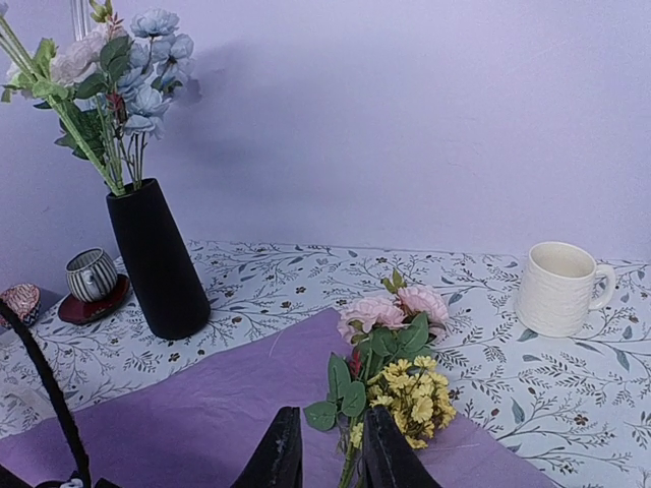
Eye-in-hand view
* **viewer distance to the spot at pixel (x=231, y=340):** 0.434 meters
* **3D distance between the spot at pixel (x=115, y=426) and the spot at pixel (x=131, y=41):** 0.463 meters
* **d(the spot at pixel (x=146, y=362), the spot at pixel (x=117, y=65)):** 0.382 meters
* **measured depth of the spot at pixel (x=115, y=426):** 0.304 meters
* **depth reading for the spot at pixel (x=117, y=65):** 0.328 meters
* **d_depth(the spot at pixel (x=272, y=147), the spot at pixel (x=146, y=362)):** 0.189 meters
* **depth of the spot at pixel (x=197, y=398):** 0.344 meters
